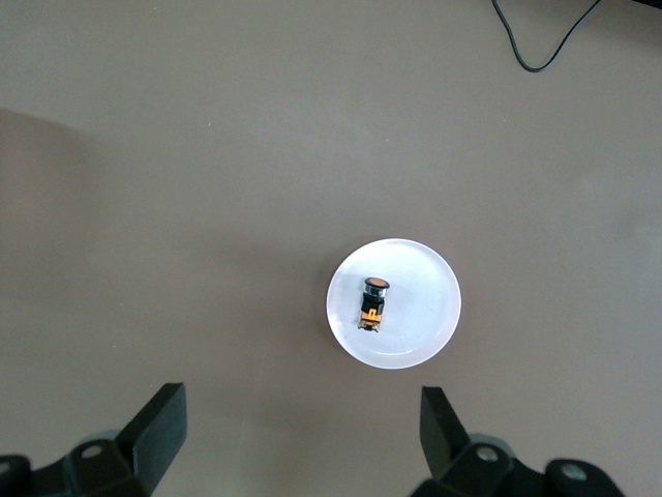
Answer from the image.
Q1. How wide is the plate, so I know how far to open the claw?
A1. 7.3 inches

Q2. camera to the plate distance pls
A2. 22.1 inches

